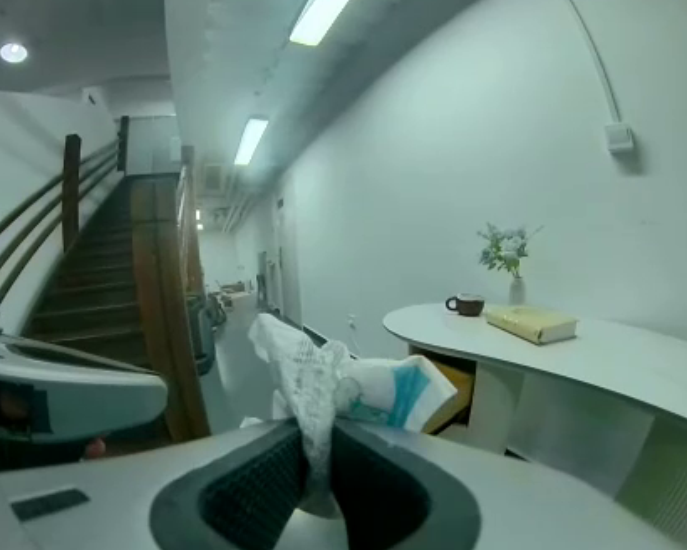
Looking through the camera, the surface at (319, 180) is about 96 inches away.
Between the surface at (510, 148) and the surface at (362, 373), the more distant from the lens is the surface at (510, 148).
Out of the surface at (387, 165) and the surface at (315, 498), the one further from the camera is the surface at (387, 165).
